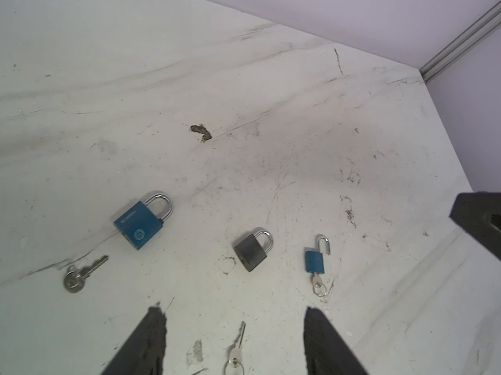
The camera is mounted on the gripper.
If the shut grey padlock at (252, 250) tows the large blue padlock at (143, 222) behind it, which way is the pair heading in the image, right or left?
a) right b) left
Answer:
a
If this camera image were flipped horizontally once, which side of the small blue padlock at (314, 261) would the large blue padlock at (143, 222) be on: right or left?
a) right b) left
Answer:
a
